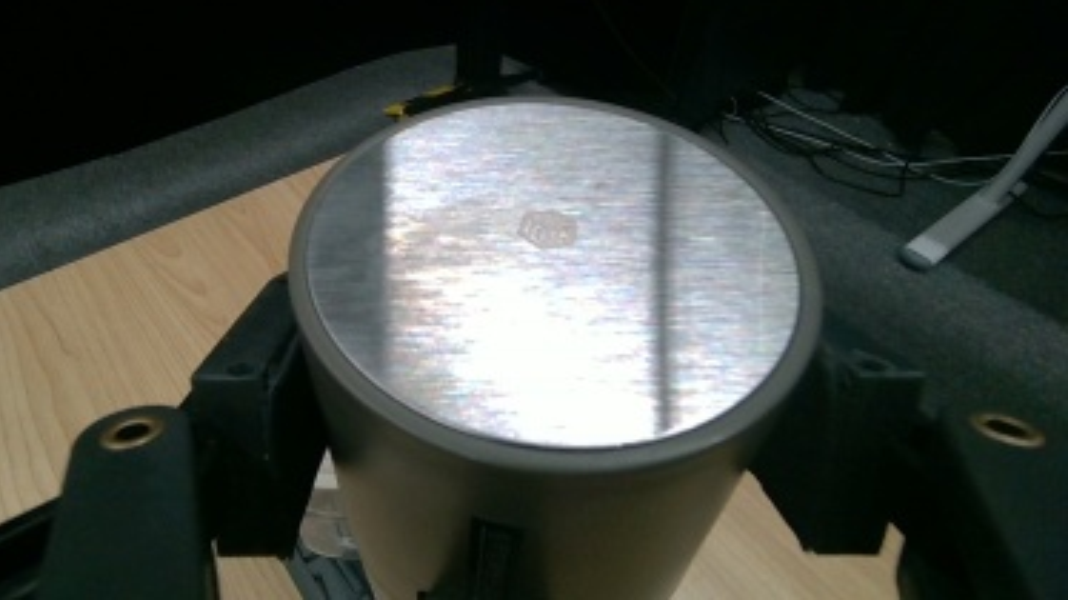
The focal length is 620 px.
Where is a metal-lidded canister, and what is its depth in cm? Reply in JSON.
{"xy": [558, 284], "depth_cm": 6.7}
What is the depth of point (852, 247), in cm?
142.7
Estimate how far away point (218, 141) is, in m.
1.444
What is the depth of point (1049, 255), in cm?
142.7
